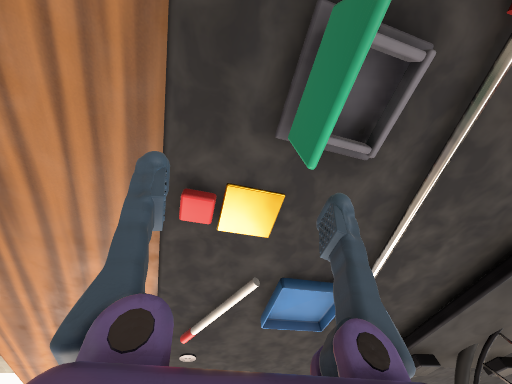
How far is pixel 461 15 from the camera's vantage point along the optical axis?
0.615 ft

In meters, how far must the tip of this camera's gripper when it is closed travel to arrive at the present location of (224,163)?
0.12

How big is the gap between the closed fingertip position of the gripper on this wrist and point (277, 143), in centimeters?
12.0

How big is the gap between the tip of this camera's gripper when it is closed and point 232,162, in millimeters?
119

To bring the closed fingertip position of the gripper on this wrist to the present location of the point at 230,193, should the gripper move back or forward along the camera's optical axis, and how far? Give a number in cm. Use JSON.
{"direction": "forward", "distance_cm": 12.7}

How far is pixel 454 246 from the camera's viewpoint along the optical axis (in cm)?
36.1

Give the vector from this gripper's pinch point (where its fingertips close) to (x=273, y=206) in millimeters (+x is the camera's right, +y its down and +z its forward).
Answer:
(27, 20, 143)

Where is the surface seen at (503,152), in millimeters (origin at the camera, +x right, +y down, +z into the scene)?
(323, -52, 267)

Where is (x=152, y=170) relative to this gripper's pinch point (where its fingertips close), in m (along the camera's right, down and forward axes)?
(-0.049, -0.011, -0.031)

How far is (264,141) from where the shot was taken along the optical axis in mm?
236

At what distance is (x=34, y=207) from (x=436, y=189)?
55.9 cm

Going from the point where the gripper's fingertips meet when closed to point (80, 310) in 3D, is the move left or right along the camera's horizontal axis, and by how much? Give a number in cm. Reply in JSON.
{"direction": "left", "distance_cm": 3.9}

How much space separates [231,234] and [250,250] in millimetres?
46

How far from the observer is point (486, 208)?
1.043 ft

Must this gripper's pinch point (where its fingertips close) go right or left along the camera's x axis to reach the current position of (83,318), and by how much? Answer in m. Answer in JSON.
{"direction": "left", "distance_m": 0.037}

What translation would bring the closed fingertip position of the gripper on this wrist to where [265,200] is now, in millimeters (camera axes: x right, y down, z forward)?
(16, 12, 136)

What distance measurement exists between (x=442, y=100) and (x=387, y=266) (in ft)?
0.93

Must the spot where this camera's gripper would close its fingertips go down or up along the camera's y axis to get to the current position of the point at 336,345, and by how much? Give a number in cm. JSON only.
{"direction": "down", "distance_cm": 4.5}

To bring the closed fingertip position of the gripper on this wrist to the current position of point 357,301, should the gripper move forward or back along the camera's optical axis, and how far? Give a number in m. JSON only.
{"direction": "back", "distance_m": 0.061}

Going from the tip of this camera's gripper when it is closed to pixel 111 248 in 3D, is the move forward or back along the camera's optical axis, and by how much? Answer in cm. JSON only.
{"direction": "back", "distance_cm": 7.0}
